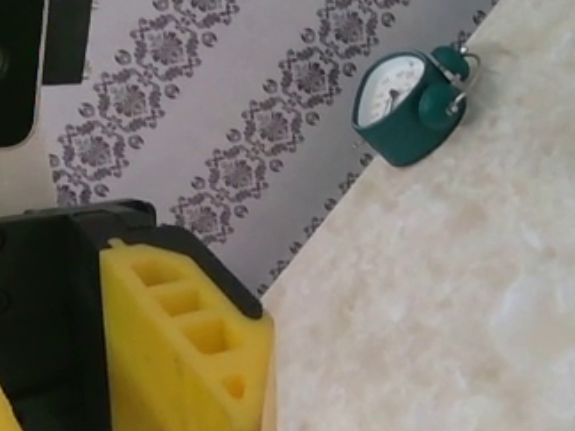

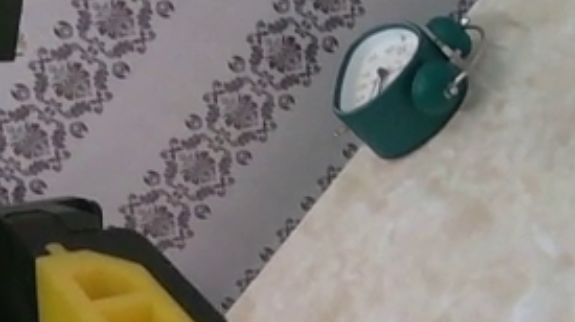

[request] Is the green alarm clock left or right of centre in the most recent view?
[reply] right
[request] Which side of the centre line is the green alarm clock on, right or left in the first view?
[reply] right
